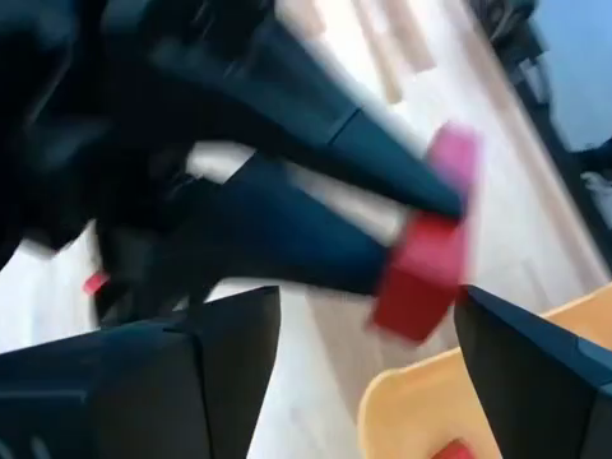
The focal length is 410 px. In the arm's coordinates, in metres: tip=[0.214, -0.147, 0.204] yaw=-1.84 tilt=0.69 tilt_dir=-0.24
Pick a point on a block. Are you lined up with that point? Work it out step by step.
Block: pixel (417, 279)
Spot straight below the gripper: (367, 305)
Offset right in the image ≈ 0.010 m
Offset up in the image ≈ 0.002 m
Image right, in the arm's axes = (cos(yaw), sin(yaw)) = (cos(-1.84), sin(-1.84)) = (-0.266, -0.964)
Image up, in the arm's axes = (-sin(yaw), cos(yaw)) = (0.964, -0.266)
Move = offset right * image right + offset up * image up = 0.010 * (-0.266, -0.964) + 0.002 * (0.964, -0.266) = (-0.001, -0.010) m
Target = tip + move = (0.214, -0.147) + (-0.001, -0.010) = (0.213, -0.157) m
Length of the move = sqrt((-0.001)^2 + (-0.010)^2) = 0.010 m
Lined up (within 0.02 m)? 0.010 < 0.02, so yes
